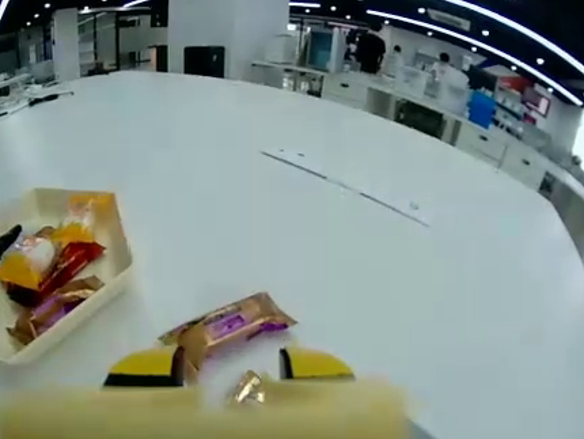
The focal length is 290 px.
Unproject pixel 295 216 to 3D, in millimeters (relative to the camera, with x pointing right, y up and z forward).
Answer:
(4, 3, 317)

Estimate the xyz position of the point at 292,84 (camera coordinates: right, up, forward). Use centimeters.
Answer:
(7.2, 175.2, 346.5)

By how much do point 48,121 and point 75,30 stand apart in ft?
18.95

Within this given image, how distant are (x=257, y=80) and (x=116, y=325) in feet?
10.60

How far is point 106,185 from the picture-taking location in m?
0.31

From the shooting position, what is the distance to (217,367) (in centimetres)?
16.0

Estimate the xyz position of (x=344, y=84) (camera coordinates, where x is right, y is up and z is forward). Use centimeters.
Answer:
(46.2, 106.7, 210.4)

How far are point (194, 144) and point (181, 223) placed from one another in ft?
0.74

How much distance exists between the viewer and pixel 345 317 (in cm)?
21.3

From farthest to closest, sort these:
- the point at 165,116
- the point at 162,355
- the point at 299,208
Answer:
the point at 165,116, the point at 299,208, the point at 162,355

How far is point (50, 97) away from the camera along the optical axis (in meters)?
0.76

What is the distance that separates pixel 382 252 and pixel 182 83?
1.03m

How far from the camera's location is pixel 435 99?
6.334 ft

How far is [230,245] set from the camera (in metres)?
0.26

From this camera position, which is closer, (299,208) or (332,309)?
(332,309)

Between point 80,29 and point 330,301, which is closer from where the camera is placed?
point 330,301

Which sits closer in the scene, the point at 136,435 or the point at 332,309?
the point at 136,435

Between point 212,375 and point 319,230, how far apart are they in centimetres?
18.9

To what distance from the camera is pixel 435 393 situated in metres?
0.16

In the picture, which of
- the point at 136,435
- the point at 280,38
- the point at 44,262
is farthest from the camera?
the point at 280,38

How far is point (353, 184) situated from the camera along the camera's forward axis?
0.41 metres

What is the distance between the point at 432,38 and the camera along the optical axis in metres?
4.54

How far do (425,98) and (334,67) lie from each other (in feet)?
2.53
